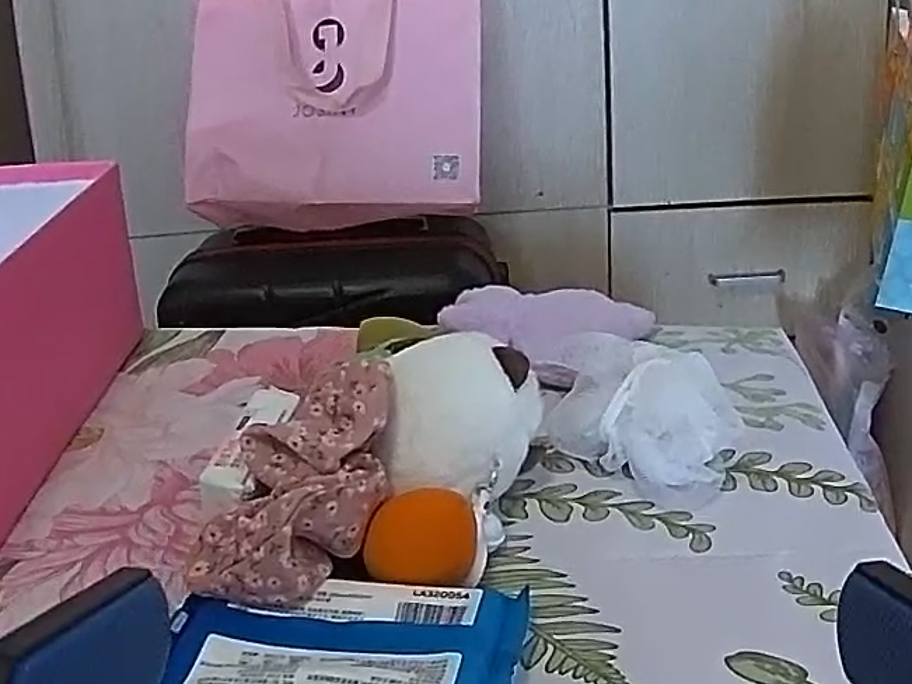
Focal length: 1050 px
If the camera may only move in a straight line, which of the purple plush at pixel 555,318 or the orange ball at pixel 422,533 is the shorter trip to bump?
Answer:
the orange ball
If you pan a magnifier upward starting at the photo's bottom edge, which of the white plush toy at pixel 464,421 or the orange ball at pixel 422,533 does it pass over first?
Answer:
the orange ball
